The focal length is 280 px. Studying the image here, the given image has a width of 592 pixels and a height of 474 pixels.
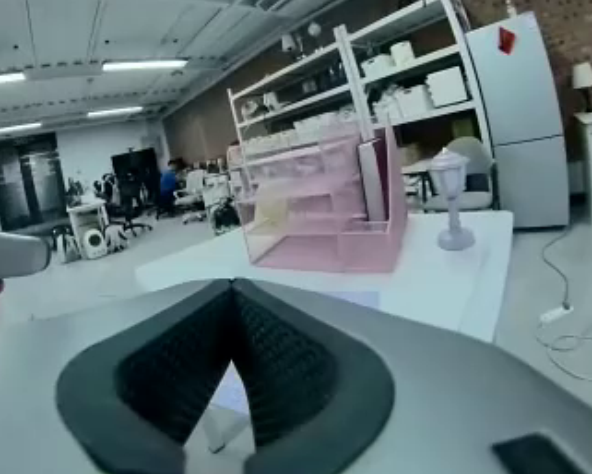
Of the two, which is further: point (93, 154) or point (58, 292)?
point (93, 154)

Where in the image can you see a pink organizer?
(325,203)

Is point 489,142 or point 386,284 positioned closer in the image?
point 386,284

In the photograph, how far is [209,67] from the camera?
13.259 feet

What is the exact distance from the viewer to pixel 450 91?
1.868 metres

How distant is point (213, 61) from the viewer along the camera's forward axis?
4056mm

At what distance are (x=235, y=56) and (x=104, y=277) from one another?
13.364 feet

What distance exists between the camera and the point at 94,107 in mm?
3831

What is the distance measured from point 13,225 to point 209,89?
4995 mm

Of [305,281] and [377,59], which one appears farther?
[377,59]

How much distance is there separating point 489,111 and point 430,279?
1.983m

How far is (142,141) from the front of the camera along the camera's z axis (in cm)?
480.8

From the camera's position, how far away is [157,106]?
14.627ft

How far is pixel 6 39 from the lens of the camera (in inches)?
56.72

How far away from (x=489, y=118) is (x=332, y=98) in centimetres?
170.9

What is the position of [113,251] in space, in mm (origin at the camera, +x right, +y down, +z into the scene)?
(-2695, 379, 3750)

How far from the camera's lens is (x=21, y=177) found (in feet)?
12.463

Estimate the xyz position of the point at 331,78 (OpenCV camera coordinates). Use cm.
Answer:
(41.5, -154.6, 251.1)
